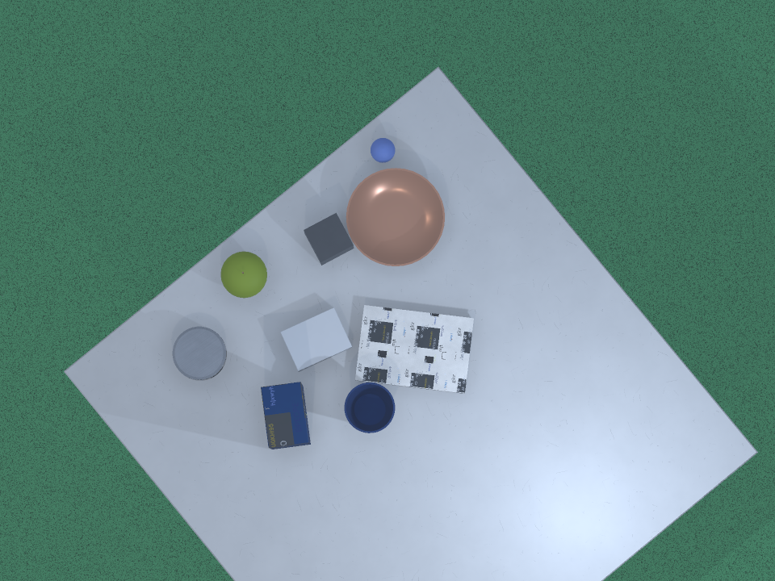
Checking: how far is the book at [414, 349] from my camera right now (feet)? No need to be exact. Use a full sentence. Measured from the camera, the book at [414, 349] is 15ft away.
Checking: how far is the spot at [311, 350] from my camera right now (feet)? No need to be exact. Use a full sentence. Measured from the camera, the spot at [311, 350] is 15ft away.
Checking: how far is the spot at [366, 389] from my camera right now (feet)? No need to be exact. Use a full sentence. Measured from the camera, the spot at [366, 389] is 15ft away.
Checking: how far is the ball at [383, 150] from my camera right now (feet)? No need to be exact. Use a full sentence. Measured from the camera, the ball at [383, 150] is 15ft away.
